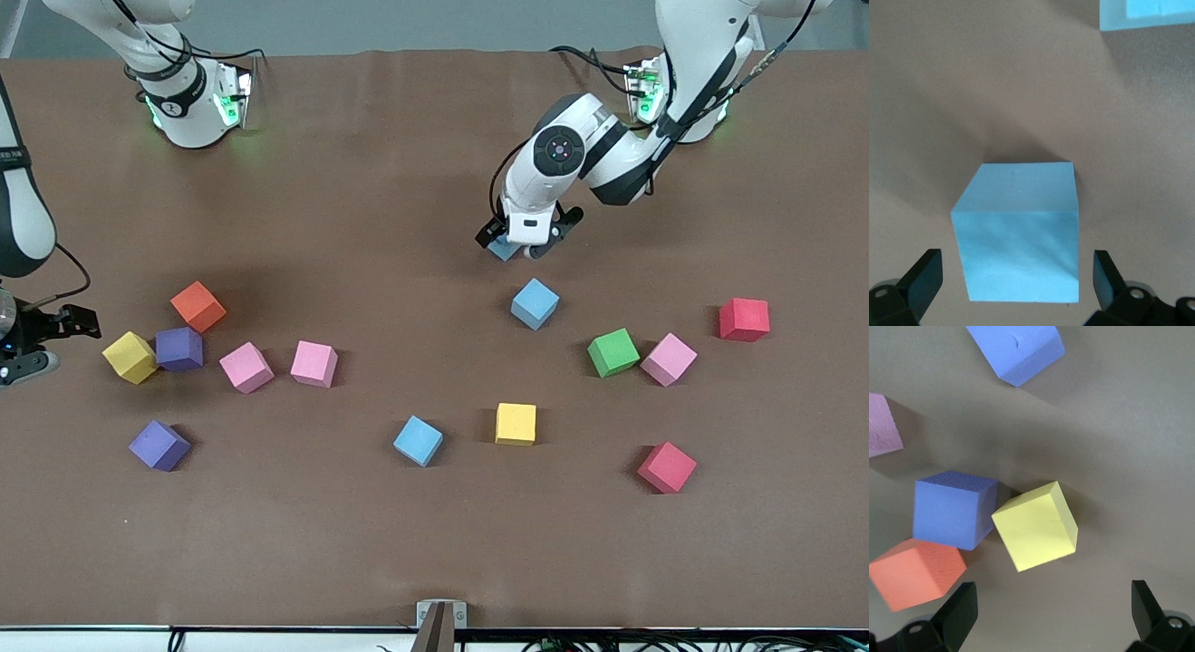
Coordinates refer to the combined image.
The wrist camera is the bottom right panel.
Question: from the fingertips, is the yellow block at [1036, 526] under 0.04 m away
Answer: nope

